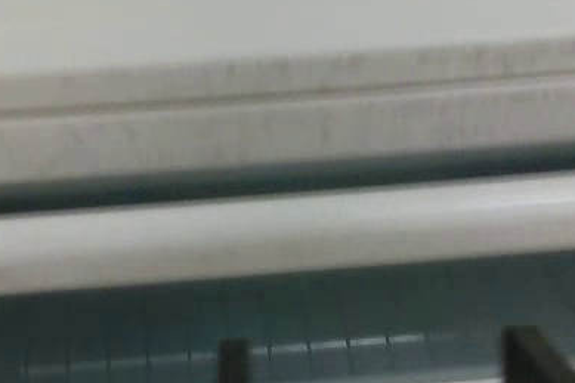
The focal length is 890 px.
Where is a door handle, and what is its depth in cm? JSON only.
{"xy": [241, 241], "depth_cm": 27.7}
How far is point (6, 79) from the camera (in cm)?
27.1
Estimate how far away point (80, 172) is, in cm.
30.2
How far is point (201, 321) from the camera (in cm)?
56.3
